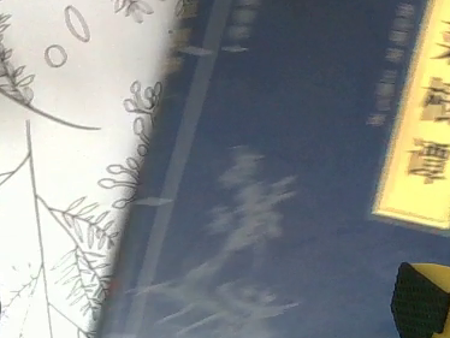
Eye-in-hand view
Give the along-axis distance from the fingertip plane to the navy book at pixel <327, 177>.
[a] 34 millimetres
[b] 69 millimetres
b

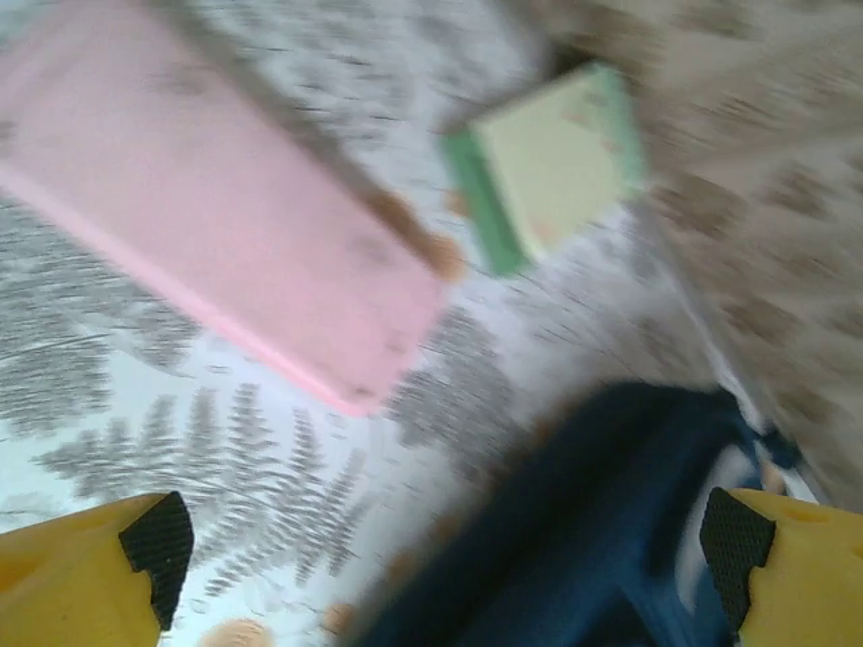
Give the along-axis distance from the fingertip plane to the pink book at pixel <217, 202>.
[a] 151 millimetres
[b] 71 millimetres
a

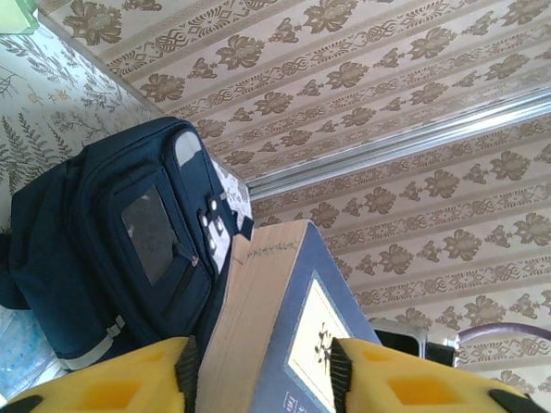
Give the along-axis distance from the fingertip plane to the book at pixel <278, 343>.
6 millimetres

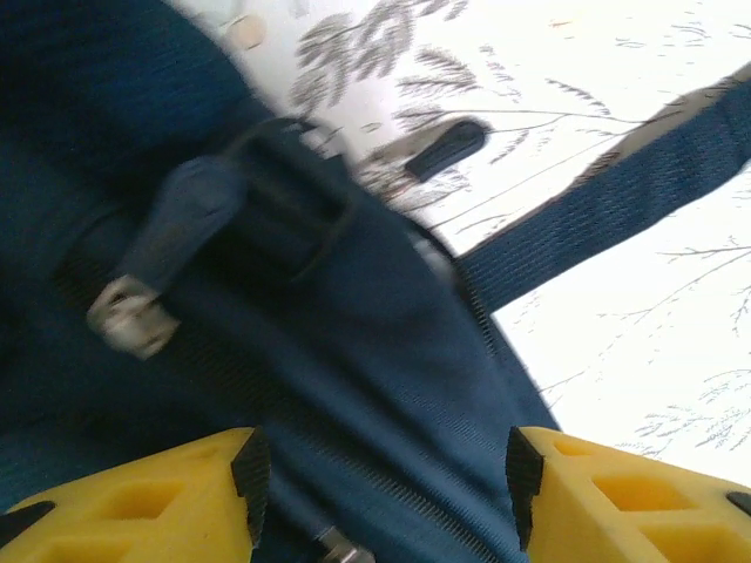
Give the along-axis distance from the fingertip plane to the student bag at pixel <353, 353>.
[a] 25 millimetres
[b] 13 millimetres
a

